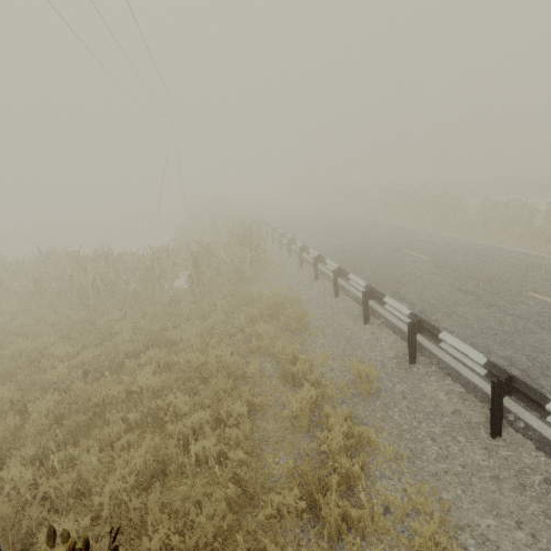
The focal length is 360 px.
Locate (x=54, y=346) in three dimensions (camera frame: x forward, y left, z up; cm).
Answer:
(856, 549, -174)

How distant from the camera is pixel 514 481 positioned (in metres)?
4.73

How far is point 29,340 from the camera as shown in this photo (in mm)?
8627

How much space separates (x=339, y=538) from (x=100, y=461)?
348cm

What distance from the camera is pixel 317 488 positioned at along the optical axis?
175 inches

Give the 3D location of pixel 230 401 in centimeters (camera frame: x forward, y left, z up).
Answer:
(607, 77, -207)

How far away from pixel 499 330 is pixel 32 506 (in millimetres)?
8507

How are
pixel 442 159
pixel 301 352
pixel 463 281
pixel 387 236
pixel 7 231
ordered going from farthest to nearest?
pixel 442 159, pixel 7 231, pixel 387 236, pixel 463 281, pixel 301 352

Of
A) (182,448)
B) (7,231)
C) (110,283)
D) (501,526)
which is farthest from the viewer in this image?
(7,231)

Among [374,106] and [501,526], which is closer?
[501,526]

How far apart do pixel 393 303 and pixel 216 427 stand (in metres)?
4.54

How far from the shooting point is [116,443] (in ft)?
17.8

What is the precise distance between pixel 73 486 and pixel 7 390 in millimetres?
3024

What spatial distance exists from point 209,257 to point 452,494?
1128 cm

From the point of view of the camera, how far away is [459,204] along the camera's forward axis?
20.8 metres

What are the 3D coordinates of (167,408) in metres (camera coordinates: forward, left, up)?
(6.39, 1.95, -2.33)

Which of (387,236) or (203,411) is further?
(387,236)

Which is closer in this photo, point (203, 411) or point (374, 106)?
point (203, 411)

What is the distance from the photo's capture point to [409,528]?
4226mm

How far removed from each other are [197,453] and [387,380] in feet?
11.7

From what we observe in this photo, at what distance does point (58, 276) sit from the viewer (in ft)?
44.9

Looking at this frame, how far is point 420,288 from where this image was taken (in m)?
10.7
